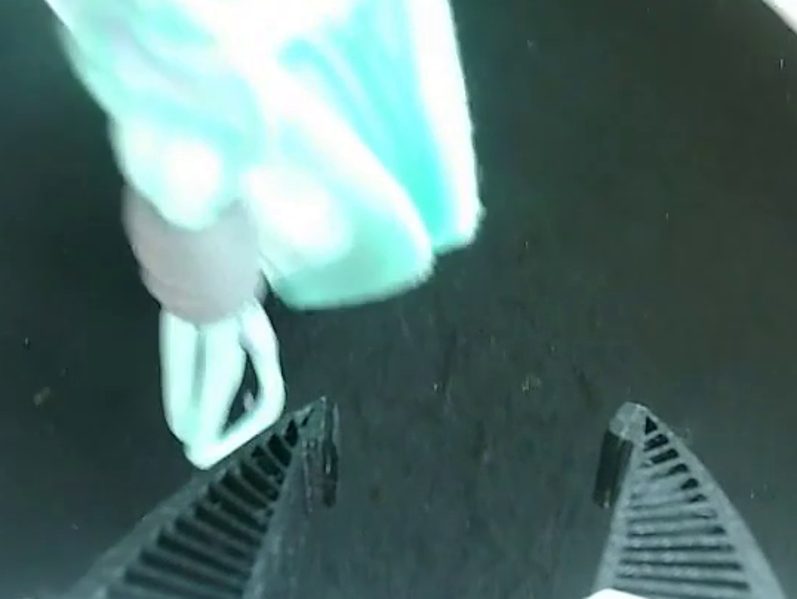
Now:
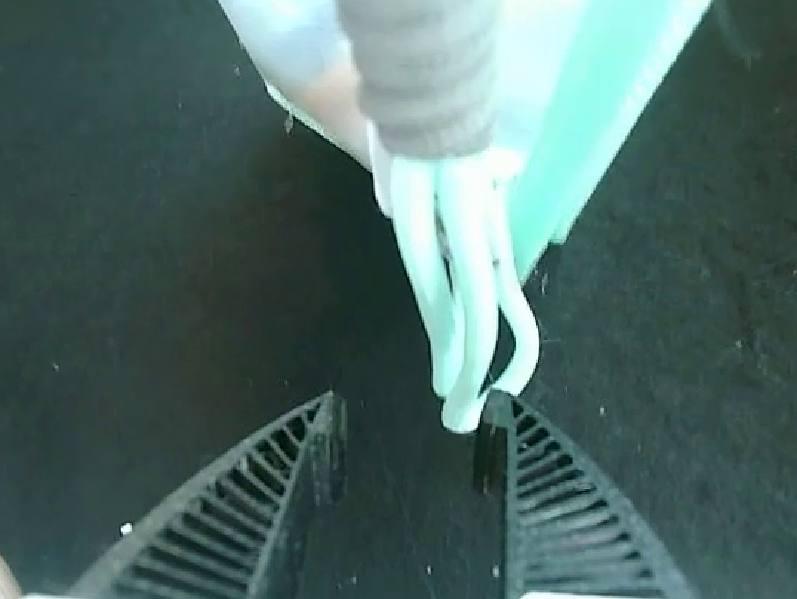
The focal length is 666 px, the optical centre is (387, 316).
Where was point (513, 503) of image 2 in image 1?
on the gripper
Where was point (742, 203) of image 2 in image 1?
[475, 272]
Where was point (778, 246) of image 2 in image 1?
[487, 314]
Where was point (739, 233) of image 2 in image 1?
[465, 296]
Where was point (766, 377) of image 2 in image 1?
[446, 415]
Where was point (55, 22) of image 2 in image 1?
out of view
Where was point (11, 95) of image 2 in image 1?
out of view
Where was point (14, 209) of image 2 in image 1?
out of view
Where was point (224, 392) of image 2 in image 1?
out of view
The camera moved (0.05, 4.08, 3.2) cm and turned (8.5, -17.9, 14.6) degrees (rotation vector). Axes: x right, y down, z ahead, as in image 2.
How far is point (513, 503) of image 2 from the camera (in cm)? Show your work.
Same point in image 1: it moves with the camera, so can't triangulate
Depth ≈ 10.1 cm
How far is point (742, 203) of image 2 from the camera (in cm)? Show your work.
Same point in image 1: (475, 272)
Lens distortion: small
With the camera's turn undone = (475, 272) rotated by (-8.5, 17.9, -14.6) degrees = (698, 320)
Shift in y = 320 - 203 = 117 px
Pixels from centre = 320 - 316 = 4 px
Depth = (focal length · move down - pixels from centre · move ahead) / shift = (666 · 4.08 - 4 · 3.2) / 117 = (2717.28 - 12.8) / 117 = 2704.48 / 117 = 23.1 cm
